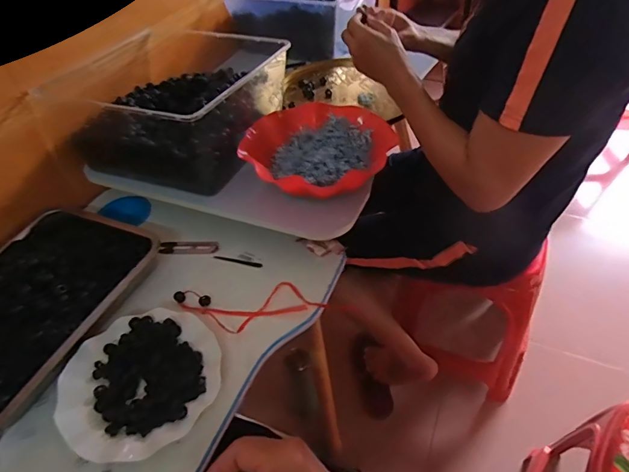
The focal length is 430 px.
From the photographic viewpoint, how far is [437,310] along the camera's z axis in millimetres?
1094

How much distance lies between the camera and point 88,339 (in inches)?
21.01

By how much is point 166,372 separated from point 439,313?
77.7cm

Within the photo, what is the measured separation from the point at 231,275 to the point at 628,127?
1.769 metres

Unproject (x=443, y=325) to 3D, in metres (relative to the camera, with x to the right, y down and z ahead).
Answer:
(0.334, 0.231, 1.102)

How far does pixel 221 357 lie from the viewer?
1.717 ft

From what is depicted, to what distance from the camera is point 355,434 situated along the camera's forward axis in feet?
3.456

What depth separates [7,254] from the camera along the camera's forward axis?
0.604m

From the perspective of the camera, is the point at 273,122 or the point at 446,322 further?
the point at 446,322

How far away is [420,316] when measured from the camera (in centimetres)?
111.3

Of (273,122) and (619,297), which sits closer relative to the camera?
(273,122)

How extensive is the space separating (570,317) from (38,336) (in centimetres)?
138.5

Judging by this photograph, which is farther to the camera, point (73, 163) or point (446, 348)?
point (446, 348)

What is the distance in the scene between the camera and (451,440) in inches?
43.42

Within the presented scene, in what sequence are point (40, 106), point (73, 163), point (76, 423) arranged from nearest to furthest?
point (76, 423), point (40, 106), point (73, 163)

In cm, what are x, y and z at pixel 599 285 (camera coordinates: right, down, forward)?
(90.5, 15.8, 135.4)

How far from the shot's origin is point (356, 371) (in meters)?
1.100

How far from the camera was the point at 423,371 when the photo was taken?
101.9cm

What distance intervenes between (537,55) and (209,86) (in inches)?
19.69

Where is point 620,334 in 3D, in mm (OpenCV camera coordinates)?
(917, 295, 1278)

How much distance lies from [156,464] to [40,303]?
0.268m

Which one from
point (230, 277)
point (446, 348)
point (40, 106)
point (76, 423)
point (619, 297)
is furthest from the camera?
point (619, 297)

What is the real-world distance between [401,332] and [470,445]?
0.378m
